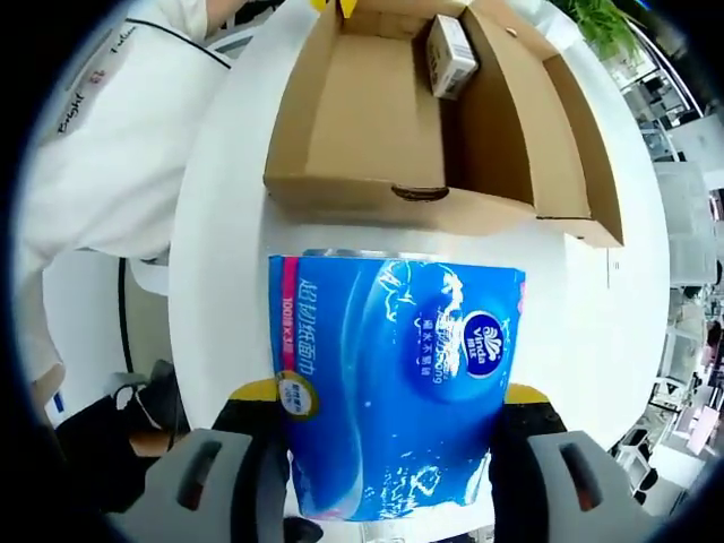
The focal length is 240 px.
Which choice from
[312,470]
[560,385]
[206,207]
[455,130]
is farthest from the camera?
[560,385]

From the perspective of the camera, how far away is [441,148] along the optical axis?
0.203m

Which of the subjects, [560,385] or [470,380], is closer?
[470,380]

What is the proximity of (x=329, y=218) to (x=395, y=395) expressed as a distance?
15.5 cm

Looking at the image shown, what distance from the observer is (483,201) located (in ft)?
0.366

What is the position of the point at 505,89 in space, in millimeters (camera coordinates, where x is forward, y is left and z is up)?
(123, -95, 144)

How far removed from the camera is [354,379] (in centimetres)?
6.3

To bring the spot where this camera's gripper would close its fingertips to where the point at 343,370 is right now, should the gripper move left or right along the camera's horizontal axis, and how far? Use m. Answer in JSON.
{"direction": "left", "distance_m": 0.022}

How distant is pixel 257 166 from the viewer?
0.184 metres

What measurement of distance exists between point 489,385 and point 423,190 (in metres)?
0.092

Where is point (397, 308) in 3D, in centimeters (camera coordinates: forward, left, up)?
(6.7, -0.5, -0.9)

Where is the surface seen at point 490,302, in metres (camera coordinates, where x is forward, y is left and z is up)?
(0.069, -0.034, -0.008)

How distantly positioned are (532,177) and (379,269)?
4.79 inches

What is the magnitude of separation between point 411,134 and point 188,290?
0.263 meters

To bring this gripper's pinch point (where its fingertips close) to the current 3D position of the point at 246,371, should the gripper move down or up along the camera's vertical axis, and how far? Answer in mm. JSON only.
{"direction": "down", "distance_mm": 32}

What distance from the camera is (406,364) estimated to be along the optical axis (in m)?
0.064

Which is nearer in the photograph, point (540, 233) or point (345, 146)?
point (345, 146)

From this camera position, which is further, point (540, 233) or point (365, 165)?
point (540, 233)

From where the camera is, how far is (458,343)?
0.066 m

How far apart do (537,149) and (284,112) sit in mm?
170

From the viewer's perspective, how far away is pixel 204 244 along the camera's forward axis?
17.6cm

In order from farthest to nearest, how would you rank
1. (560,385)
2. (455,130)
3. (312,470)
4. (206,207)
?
(560,385) → (455,130) → (206,207) → (312,470)

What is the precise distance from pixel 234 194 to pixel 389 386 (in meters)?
0.211

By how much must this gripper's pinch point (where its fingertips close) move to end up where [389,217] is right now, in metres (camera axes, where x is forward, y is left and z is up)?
(0.035, 0.006, 0.096)

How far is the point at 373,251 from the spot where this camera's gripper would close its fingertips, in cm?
10.3

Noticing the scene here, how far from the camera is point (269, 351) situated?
184mm

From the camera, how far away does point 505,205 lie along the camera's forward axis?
11.2cm
